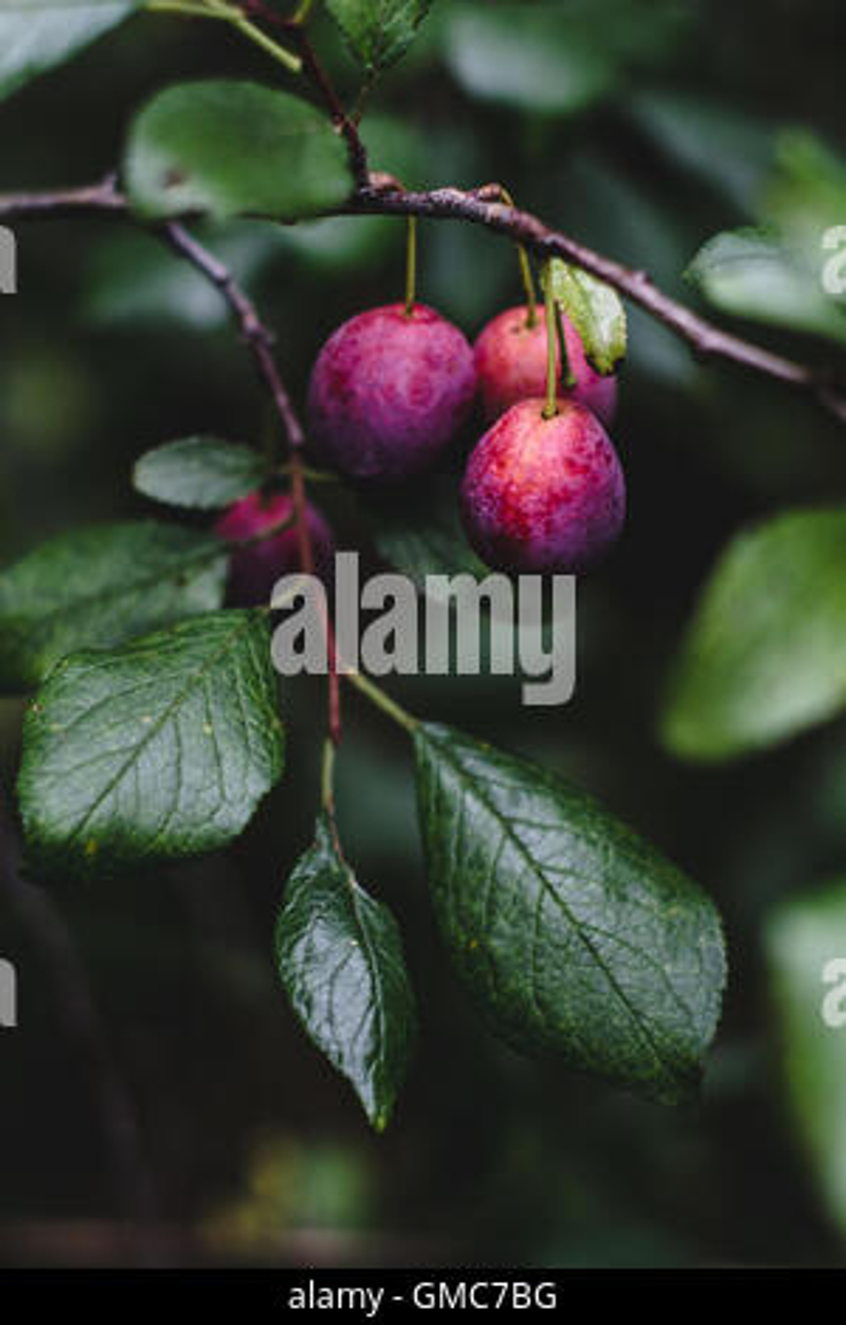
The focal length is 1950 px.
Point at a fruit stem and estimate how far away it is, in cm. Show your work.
Location: (551, 345)
Opposite edges: (548, 263), (551, 418)
Apparent size = √((551 - 548)² + (418 - 263)²) = 155 px
Actual size ≈ 2.3 cm
Depth = focal length × actual size / apparent size = 1950 × 2.3 / 155 = 28.9 cm
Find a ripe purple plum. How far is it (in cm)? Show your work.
Location: (390, 393)
Opposite edges: (339, 469), (441, 317)
Apparent size = √((441 - 339)² + (469 - 317)²) = 183 px
Actual size ≈ 2.9 cm
Depth = focal length × actual size / apparent size = 1950 × 2.9 / 183 = 30.9 cm
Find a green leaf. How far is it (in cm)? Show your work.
Location: (568, 920)
Opposite edges: (415, 737), (697, 1078)
Apparent size = √((697 - 415)² + (1078 - 737)²) = 442 px
Actual size ≈ 7.0 cm
Depth = focal length × actual size / apparent size = 1950 × 7.0 / 442 = 30.9 cm
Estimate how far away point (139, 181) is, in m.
0.263
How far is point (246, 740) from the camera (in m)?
0.302
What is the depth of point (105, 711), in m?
0.297
